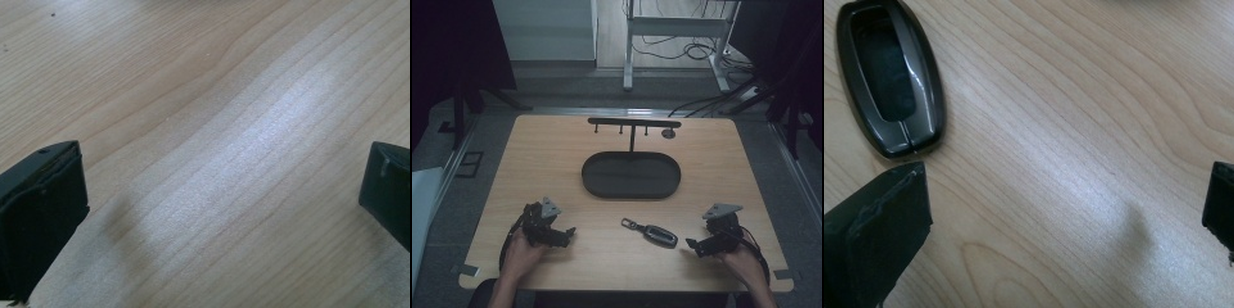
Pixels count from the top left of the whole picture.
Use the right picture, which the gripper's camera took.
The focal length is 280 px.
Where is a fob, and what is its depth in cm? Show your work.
Location: (891, 77)
Edges: (844, 89), (936, 65)
Size in pixels = √((936 − 844)² + (89 − 65)²) = 95 px
Real size ≈ 4.0 cm
Distance = focal length × real size / size in pixels = 280 × 4.0 / 95 = 11.8 cm
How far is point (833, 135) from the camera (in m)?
0.127
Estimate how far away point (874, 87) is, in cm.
11.9
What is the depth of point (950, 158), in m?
0.126
